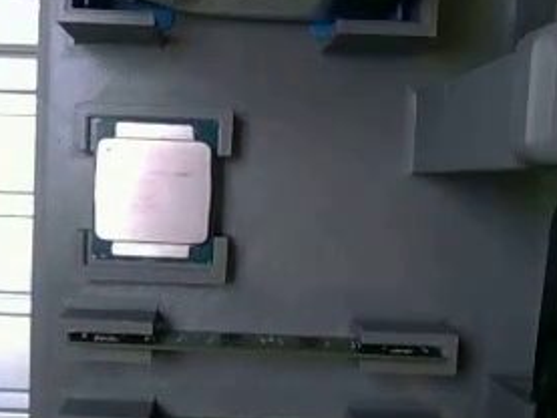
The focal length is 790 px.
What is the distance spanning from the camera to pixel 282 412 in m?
0.307

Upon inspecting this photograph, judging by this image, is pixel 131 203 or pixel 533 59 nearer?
pixel 533 59

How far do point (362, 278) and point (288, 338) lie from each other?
0.121 ft

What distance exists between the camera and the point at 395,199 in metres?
0.308

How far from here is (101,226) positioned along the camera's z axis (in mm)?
287

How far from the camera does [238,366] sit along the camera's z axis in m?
0.306

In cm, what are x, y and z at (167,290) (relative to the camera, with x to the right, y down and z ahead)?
(-4.3, 3.2, 30.3)

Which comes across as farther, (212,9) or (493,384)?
(493,384)

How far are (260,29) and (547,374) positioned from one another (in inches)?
6.41

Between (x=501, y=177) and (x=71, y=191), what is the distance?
164mm

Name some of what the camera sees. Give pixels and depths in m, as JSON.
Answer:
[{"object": "holder", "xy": [364, 258], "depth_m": 0.308}, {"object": "processor", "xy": [149, 187], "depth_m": 0.288}]

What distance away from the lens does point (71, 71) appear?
0.978 ft

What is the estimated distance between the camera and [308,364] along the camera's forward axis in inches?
12.07

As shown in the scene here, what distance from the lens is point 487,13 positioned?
0.310 m

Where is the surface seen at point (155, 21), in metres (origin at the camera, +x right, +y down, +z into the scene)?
(-0.042, -0.063, 0.267)

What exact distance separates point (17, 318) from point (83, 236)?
0.049 metres

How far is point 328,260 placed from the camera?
0.307 m

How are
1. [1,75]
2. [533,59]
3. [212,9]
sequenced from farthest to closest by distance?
[1,75] → [212,9] → [533,59]
